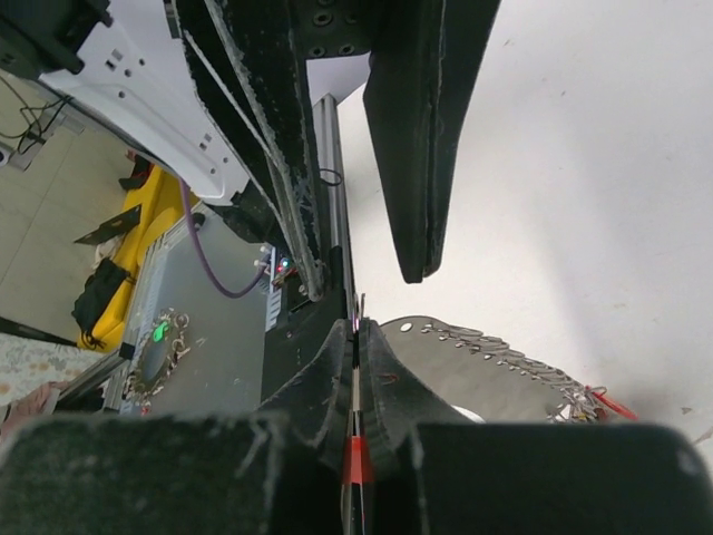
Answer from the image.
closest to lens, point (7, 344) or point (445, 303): point (445, 303)
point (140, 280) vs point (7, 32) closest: point (7, 32)
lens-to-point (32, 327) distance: 247cm
